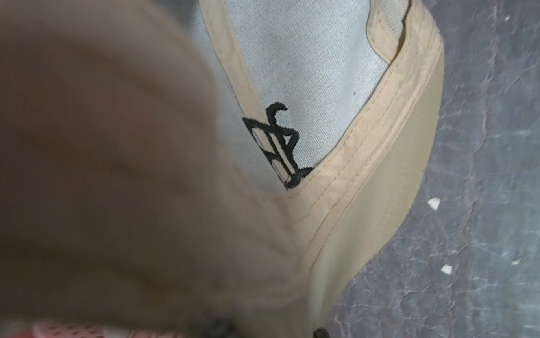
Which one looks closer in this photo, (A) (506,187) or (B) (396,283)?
(A) (506,187)

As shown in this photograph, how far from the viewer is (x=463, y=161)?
18.1cm

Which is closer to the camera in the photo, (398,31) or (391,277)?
(398,31)

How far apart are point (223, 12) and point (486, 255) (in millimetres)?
223

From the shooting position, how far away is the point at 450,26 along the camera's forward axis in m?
0.189

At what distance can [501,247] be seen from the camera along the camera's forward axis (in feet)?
0.543

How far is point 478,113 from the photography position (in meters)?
0.177

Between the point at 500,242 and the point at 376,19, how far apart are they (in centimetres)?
16.5

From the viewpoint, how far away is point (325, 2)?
0.141 meters

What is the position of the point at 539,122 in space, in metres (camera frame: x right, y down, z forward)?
(0.179, -0.029, 0.157)

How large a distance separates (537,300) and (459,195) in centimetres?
8.2

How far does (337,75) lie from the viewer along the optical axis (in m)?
0.149

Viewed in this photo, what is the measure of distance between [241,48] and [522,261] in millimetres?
222

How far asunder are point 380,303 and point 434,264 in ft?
0.183

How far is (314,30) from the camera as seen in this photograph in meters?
0.144

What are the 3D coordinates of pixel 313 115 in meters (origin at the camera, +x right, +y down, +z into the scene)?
(0.025, -0.027, 0.149)

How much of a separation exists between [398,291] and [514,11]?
0.680 feet

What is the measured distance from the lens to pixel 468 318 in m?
0.175

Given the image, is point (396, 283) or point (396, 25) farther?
point (396, 283)

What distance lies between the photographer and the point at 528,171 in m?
0.159

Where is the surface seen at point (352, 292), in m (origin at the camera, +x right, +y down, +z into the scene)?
(0.076, 0.105, 0.226)
